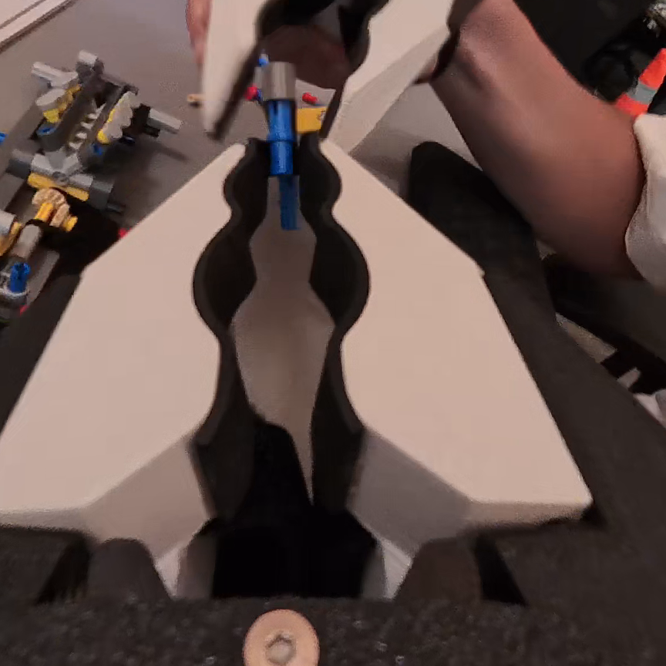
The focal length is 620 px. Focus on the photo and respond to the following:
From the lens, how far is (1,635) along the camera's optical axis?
54 millimetres

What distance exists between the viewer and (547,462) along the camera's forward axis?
75mm

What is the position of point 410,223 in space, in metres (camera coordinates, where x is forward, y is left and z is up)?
(0.108, -0.013, 0.021)

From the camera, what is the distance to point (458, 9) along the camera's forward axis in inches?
7.01

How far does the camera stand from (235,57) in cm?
15.7

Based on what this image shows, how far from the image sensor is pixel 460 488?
7.1 cm

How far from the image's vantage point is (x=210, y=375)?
8.0 cm

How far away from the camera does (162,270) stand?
0.307 ft

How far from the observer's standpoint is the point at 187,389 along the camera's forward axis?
78 millimetres

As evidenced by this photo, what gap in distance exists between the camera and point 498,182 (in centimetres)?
39.3
